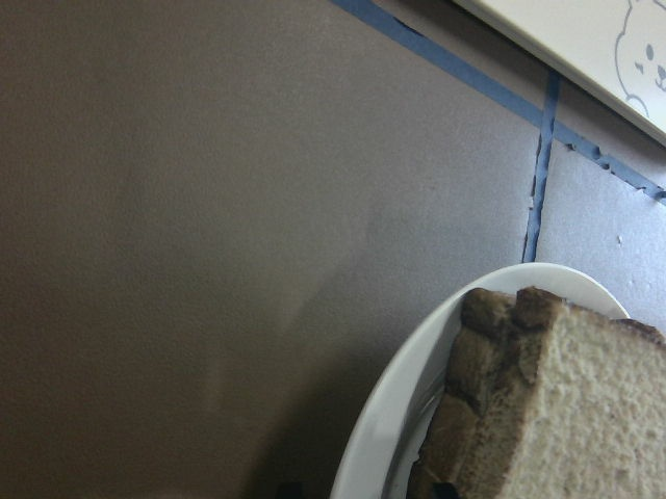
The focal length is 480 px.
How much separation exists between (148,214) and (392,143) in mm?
100

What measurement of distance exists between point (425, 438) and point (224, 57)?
147mm

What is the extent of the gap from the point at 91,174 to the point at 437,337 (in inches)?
4.77

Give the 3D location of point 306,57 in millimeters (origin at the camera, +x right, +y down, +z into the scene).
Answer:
(-10, -71, 176)

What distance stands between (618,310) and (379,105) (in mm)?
144

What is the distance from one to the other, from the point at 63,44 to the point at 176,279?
0.242 ft

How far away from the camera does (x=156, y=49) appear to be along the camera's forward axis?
14.9cm

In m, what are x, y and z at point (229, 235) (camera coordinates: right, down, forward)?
(-0.034, -0.006, 0.160)

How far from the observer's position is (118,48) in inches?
5.63

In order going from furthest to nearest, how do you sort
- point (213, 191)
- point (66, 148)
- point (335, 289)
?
point (335, 289)
point (213, 191)
point (66, 148)

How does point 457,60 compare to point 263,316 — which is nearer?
point 263,316

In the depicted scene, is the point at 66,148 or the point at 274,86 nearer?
the point at 66,148

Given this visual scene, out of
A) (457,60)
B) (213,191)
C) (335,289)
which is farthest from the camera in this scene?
(457,60)

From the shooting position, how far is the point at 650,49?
0.307 metres

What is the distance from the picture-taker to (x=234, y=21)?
6.39 inches

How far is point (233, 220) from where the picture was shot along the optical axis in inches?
6.33

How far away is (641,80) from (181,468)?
33.2 cm

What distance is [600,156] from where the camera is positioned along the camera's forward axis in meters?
0.276

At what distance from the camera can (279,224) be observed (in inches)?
6.67

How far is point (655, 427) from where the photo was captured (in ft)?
0.578

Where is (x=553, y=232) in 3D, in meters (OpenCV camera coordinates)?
(0.114, -0.010, 0.251)

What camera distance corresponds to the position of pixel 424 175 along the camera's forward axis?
205 millimetres
